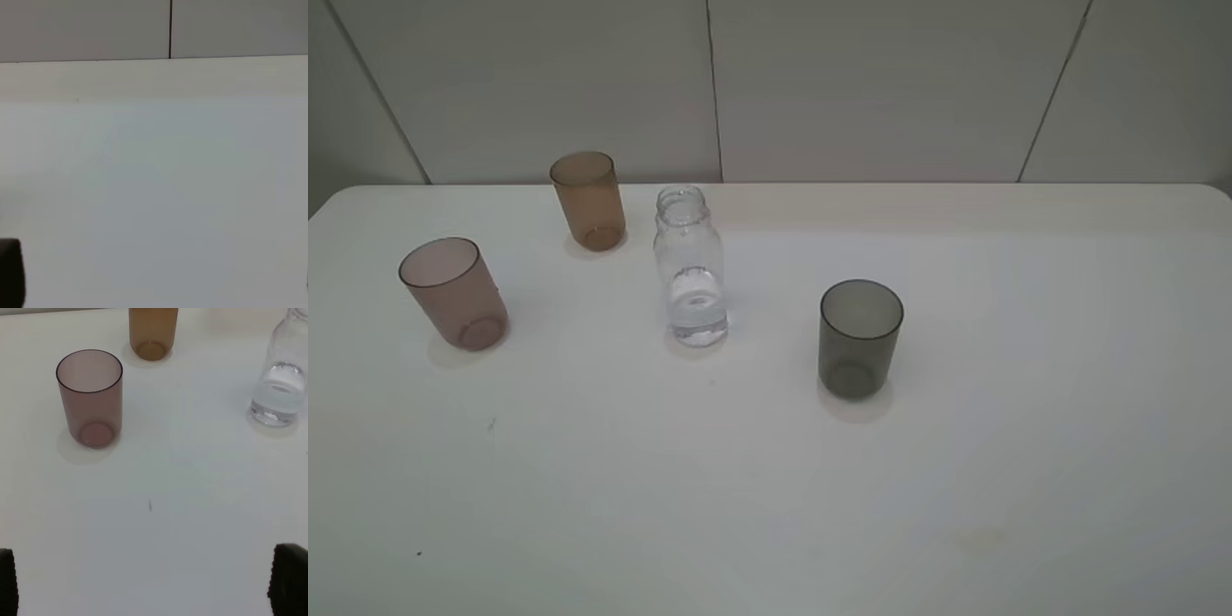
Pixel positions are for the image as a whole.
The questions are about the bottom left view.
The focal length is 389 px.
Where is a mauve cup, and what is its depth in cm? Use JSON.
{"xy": [90, 398], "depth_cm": 37.6}
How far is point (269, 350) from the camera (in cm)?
43.0
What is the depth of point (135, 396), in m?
0.498
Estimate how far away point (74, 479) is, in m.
0.413
